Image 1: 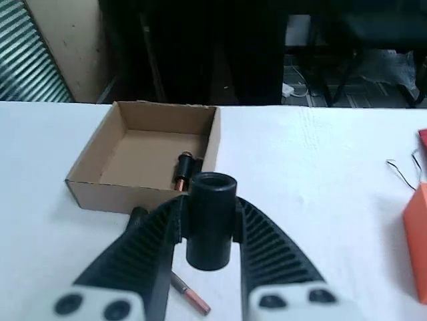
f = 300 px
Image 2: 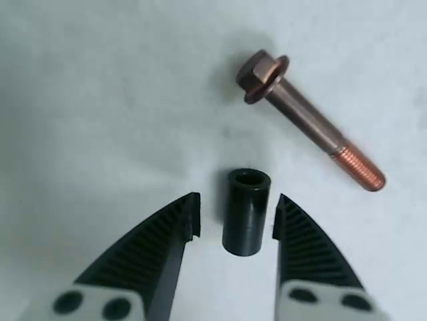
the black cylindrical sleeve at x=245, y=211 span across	1.7 cm
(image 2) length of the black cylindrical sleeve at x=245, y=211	3.8 cm
